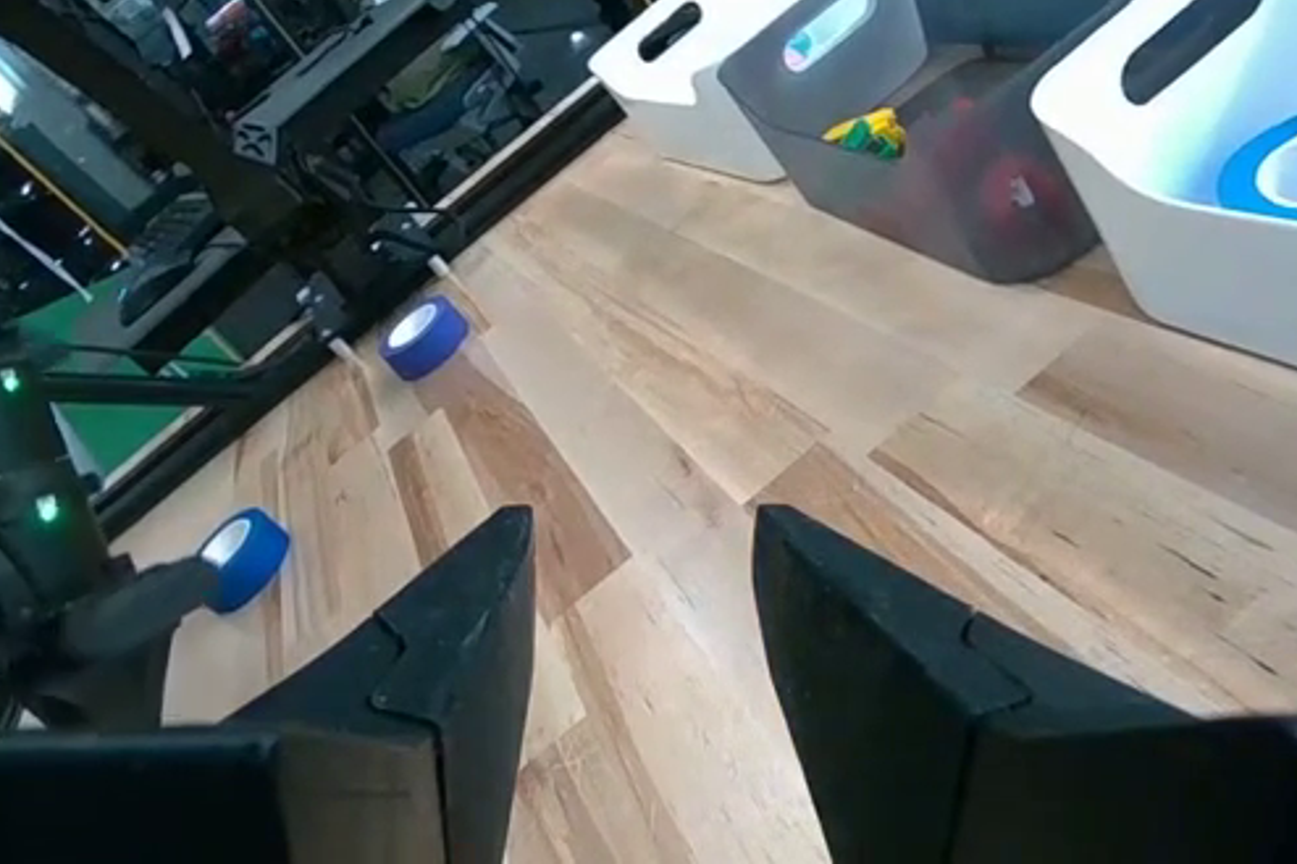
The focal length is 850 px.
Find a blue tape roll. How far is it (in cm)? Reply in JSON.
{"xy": [421, 342], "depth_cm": 57.3}
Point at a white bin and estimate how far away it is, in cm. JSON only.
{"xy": [1274, 284], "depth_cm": 20.8}
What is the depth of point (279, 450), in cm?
64.2
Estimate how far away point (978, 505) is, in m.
0.257
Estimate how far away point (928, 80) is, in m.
0.459
